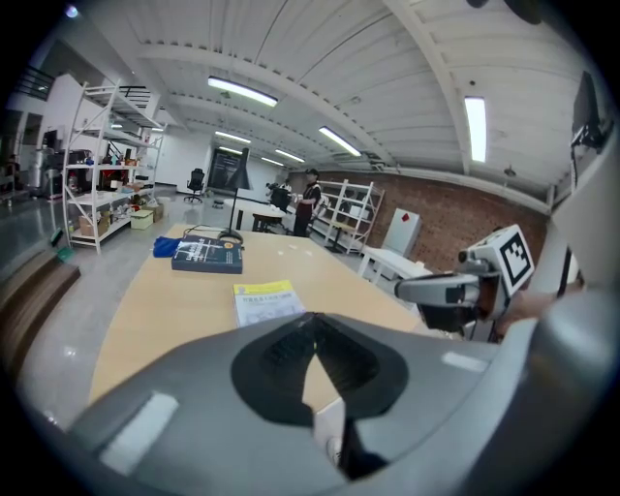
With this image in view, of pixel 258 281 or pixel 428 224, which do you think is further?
pixel 428 224

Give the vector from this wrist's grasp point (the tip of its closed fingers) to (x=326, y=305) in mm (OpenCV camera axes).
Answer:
(49, 167, 383)

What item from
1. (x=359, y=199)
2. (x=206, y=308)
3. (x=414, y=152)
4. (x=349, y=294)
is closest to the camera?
(x=206, y=308)

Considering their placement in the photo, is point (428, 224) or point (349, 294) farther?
point (428, 224)

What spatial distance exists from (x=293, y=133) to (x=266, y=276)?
4.46 meters

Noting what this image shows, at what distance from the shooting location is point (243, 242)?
2.555 ft

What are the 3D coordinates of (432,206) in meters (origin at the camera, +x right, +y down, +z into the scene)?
(2.750, -0.829, 2.709)

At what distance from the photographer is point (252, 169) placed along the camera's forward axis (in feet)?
17.41

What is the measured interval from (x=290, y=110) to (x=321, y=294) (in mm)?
3745

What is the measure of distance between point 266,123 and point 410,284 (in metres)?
4.63

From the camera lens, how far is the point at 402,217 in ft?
8.94

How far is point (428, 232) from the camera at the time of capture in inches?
109.70

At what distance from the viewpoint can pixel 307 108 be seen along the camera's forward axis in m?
2.34

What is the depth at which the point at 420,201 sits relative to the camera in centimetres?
292.2

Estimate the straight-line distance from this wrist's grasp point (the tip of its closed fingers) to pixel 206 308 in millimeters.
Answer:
366

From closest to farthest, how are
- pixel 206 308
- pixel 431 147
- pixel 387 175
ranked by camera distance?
pixel 206 308 < pixel 431 147 < pixel 387 175

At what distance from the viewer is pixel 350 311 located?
49.6 cm

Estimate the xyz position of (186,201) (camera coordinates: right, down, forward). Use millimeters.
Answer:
(-4272, -1425, 4051)

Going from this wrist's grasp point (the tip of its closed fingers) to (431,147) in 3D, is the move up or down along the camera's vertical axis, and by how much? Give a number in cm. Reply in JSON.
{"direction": "up", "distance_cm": 190.6}

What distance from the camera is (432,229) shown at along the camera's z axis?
2.72 metres

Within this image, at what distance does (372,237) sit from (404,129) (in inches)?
108.77

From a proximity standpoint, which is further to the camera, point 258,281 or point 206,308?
point 258,281

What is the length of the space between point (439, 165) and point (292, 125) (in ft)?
12.30

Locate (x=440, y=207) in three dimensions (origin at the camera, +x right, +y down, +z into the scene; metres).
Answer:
(2.859, -0.788, 2.575)

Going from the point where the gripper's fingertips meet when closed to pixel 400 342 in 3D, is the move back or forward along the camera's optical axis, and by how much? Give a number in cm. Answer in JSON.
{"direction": "back", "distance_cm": 5.5}

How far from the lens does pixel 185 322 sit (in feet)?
0.83

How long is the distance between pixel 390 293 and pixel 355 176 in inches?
149.05
